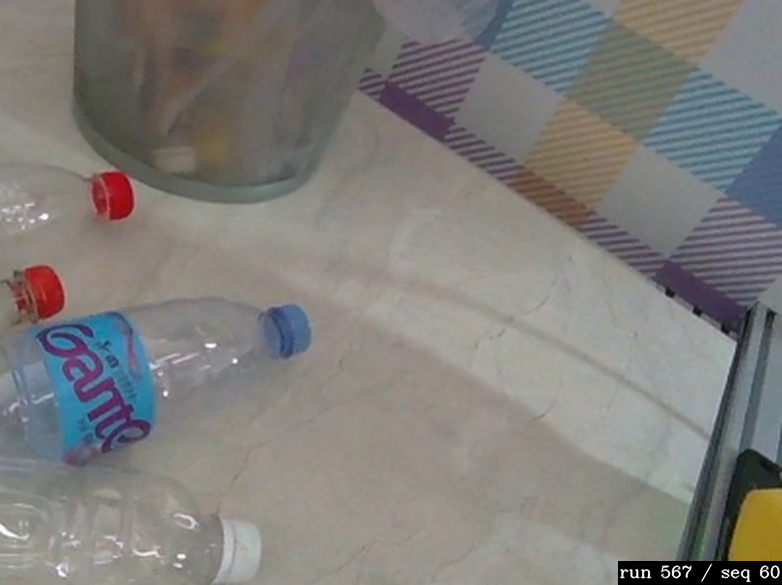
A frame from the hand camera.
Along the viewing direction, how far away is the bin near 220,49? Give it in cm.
49.5 centimetres
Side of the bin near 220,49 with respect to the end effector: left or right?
left
